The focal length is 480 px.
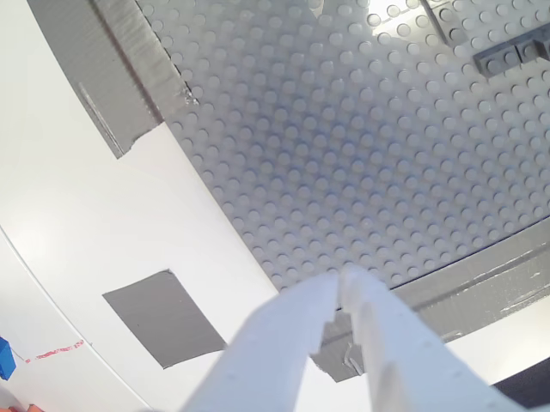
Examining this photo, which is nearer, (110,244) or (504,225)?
(504,225)

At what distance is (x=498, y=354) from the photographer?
224 mm

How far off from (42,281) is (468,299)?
0.24 m

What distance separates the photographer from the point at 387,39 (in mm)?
163

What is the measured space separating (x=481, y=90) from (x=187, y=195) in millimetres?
131

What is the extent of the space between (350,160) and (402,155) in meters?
0.02

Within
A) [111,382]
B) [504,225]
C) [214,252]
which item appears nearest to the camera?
[504,225]

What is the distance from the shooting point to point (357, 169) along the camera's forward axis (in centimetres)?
18.6

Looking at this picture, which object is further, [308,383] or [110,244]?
[308,383]

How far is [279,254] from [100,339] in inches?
5.32

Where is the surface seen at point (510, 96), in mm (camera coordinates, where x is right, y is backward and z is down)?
(84, -168, -37)

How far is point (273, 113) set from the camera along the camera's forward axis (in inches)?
7.07

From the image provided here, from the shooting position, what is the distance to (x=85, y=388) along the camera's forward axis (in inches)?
10.79

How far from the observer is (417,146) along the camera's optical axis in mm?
180

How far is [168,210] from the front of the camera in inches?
8.09

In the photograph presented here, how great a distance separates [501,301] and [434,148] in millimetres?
91

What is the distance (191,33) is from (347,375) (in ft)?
0.62

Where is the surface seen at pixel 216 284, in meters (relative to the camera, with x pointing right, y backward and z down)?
(-0.041, -0.220, 0.046)

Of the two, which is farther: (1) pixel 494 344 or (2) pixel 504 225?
(1) pixel 494 344

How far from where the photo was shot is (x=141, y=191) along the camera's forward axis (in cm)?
20.2

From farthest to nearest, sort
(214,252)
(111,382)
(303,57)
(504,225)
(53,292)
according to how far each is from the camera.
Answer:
(111,382)
(53,292)
(214,252)
(504,225)
(303,57)

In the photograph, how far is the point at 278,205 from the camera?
0.646 ft

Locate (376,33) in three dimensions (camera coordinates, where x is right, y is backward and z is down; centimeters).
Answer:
(2.8, -16.3, -5.7)
